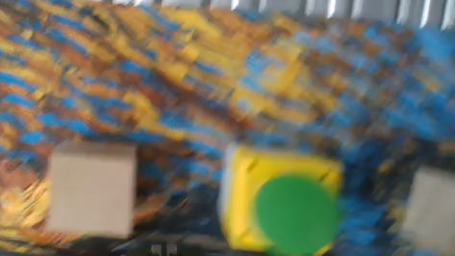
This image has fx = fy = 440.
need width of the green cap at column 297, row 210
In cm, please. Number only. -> 5.2
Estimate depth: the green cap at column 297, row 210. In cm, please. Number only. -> 29.3
